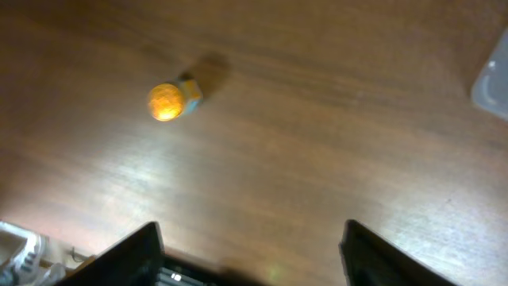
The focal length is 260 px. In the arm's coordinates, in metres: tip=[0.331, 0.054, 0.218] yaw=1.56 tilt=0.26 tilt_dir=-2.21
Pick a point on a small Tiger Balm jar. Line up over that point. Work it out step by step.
Small Tiger Balm jar: at (175, 96)
Going straight down, the gripper lands at: (295, 116)
Gap right in the picture ≈ -0.126 m
Gap up in the picture ≈ 0.026 m
Picture right, in the arm's axes = (cos(yaw), sin(yaw)) = (cos(1.56), sin(1.56)) = (0.011, 1.000)
Picture up, in the arm's axes = (-sin(yaw), cos(yaw)) = (-1.000, 0.011)
Move = gap right * picture right + gap up * picture up = -0.126 * (0.011, 1.000) + 0.026 * (-1.000, 0.011) = (-0.027, -0.126) m
Target = tip + move = (0.331, 0.054) + (-0.027, -0.126) = (0.304, -0.072) m
Distance to move = sqrt((-0.027)^2 + (-0.126)^2) = 0.129 m
Lined up to begin with (within 0.02 m)? 0.129 >= 0.02, so no
